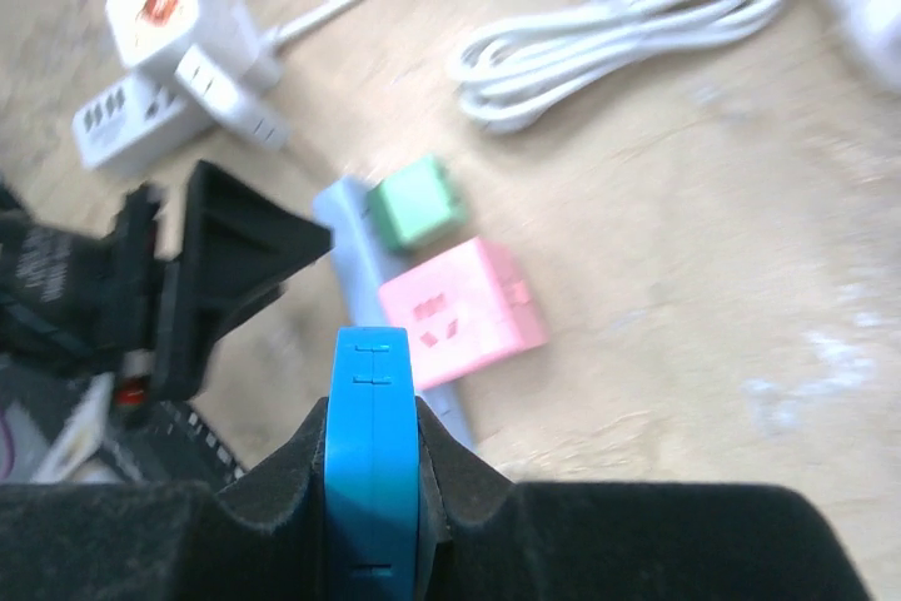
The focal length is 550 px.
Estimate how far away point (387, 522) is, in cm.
8.7
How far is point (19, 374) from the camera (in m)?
0.430
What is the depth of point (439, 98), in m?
0.343
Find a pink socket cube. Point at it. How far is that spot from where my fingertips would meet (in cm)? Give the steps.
Where the fingertips would meet: at (373, 404), depth ≈ 14.8 cm
Pink socket cube: at (461, 303), depth ≈ 26.3 cm
Ahead = object depth − fingertip depth = 26.3 − 14.8 = 11.5 cm
Right of the fingertips ≈ 4.1 cm
Down from the fingertips ≈ -2.8 cm
Distance = √(ahead² + right² + down²) = √(11.5² + 4.1² + (-2.8)²) = 12.5 cm
